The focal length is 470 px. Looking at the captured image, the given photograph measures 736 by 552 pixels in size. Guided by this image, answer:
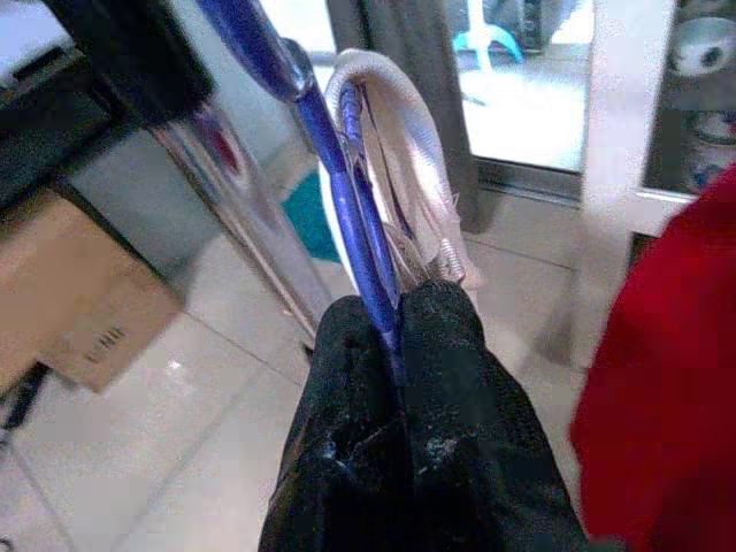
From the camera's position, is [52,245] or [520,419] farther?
[52,245]

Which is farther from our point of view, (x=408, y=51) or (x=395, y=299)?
(x=408, y=51)

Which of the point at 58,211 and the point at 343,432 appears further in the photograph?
the point at 58,211

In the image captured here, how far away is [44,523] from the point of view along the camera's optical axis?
859mm

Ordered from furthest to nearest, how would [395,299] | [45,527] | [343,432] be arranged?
[45,527] → [395,299] → [343,432]

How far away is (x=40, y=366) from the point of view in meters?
1.09

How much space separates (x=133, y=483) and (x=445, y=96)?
958 millimetres

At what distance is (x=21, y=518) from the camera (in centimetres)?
86.9

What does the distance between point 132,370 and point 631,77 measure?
3.501 ft

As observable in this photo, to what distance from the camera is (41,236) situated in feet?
3.07

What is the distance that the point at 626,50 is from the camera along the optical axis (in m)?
0.42

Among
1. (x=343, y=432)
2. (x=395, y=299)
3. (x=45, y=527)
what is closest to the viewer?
(x=343, y=432)

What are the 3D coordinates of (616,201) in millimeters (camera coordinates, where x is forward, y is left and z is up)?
(524, -278, 75)

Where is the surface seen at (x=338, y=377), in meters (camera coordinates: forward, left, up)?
(0.068, 0.004, -0.016)

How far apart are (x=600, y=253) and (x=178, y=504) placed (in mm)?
834

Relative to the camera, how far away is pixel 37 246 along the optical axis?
915 mm

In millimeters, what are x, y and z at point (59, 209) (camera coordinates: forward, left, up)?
(989, 658, 125)

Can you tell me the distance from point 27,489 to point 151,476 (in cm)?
24.2

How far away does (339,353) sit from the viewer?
0.07 metres

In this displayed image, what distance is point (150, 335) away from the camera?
1.12 m

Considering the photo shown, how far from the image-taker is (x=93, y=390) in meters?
1.02

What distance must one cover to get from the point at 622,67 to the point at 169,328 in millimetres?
1035

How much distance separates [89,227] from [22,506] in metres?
0.55
